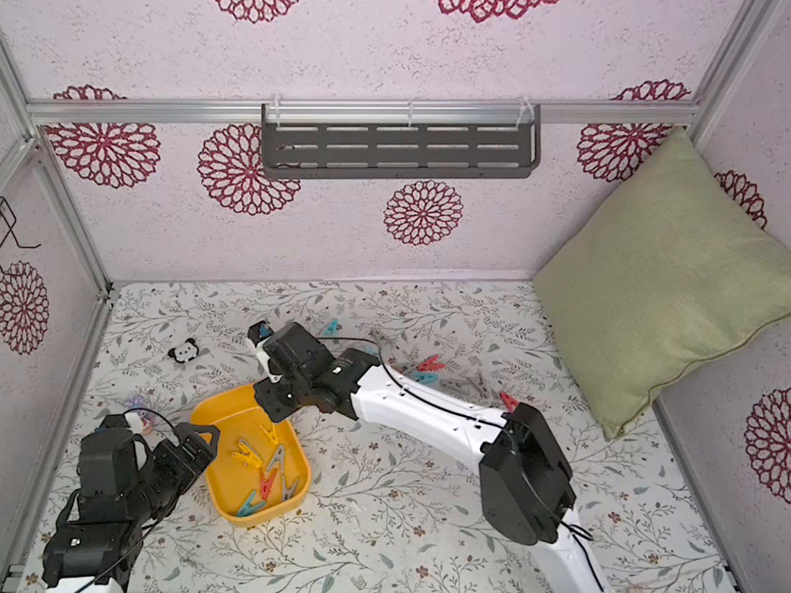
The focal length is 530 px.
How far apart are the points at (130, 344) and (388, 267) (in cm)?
60.2
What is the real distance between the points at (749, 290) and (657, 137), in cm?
40.1
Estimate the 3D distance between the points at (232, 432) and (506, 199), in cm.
73.8
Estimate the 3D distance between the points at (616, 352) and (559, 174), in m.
0.392
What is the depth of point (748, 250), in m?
0.799
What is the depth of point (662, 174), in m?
0.951
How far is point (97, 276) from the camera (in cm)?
123.0
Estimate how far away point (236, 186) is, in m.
1.092
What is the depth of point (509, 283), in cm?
125.2
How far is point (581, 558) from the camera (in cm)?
60.1
